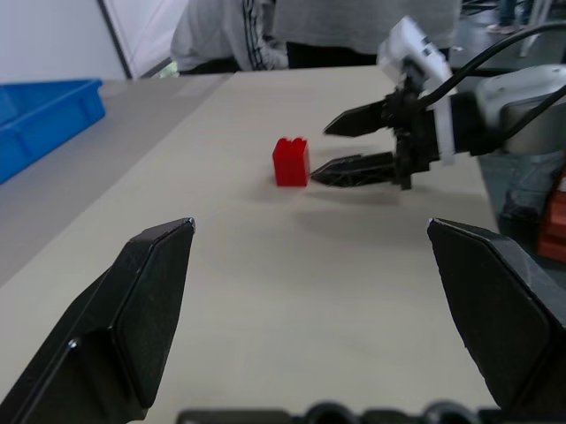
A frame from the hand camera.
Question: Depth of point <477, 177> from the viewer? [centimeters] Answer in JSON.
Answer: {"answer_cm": 30.7}

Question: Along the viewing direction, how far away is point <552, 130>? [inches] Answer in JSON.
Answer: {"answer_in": 9.3}

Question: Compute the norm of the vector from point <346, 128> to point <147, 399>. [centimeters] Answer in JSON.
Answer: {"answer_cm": 29.3}

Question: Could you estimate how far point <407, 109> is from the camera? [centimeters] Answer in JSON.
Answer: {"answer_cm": 25.5}

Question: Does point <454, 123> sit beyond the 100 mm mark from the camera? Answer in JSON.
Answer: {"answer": true}

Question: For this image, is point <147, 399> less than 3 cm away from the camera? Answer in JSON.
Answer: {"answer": false}

